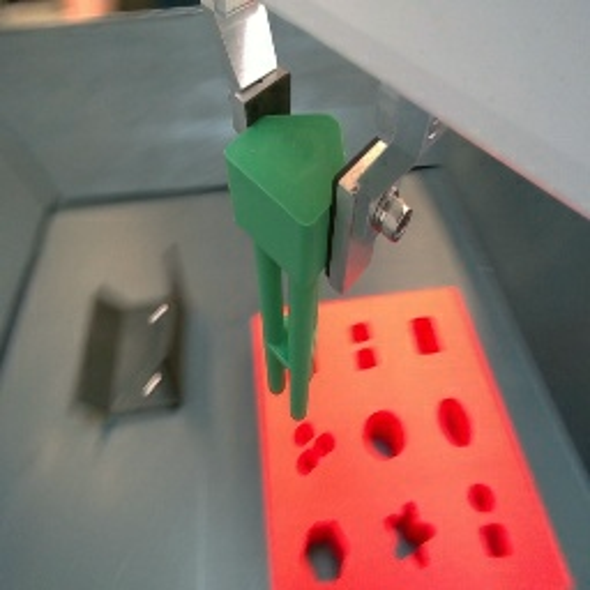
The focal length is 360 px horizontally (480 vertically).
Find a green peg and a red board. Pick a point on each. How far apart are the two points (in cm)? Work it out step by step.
Green peg: at (282, 171), depth ≈ 13.0 cm
Red board: at (406, 466), depth ≈ 31.9 cm
Gap in the image plane ≈ 18.3 cm
Depth gap = 31.9 - 13.0 = 18.9 cm
Total distance = sqrt(gap in the image plane^2 + depth gap^2) = sqrt(18.3^2 + 18.9^2) = 26.3 cm
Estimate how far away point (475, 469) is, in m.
0.317
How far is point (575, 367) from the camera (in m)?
0.369
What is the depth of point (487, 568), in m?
0.280
